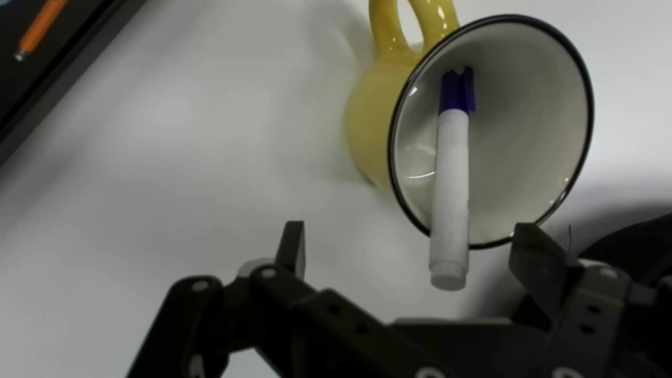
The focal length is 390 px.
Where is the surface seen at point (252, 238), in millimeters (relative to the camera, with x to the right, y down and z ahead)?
(-53, 30, 238)

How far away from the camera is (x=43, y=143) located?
0.197 m

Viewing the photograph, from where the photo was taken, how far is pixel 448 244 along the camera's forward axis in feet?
0.486

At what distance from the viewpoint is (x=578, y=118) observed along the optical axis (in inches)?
6.43

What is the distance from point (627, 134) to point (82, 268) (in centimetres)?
37.6

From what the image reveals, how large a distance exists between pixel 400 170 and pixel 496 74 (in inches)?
2.95

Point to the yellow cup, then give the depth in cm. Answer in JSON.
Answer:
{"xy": [370, 120], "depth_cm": 21.5}

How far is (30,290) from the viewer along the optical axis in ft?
0.705

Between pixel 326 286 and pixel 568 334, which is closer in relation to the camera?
pixel 568 334

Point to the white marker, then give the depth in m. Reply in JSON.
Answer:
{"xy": [450, 183], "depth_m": 0.164}

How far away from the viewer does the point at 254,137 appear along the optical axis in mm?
222

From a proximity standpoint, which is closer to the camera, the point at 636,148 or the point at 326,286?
the point at 326,286

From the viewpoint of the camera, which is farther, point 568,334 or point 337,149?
point 337,149

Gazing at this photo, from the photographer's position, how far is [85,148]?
0.663 feet

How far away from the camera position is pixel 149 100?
0.203 meters

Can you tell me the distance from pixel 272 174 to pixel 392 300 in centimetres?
12.7

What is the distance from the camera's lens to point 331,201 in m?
0.244

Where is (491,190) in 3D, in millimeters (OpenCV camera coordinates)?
(78, 0, 196)

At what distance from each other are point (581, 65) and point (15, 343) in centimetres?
32.2
